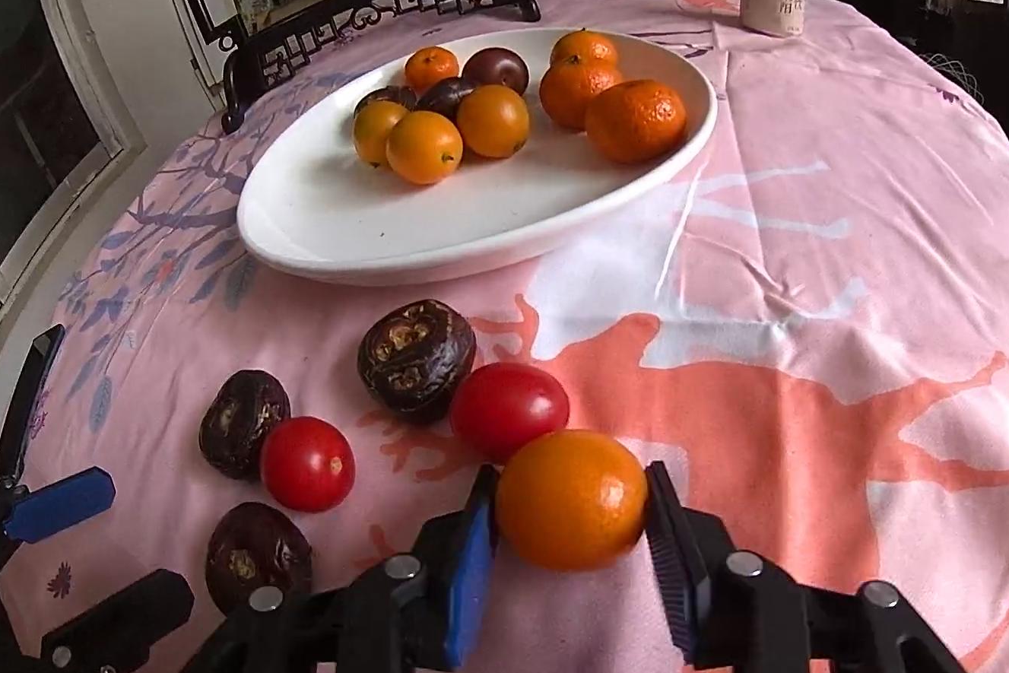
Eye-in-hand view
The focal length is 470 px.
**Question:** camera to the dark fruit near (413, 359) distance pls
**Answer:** 13.8 centimeters.

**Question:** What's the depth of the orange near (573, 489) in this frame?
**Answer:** 9.9 centimeters.

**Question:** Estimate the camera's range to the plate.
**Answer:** 21.4 centimeters.

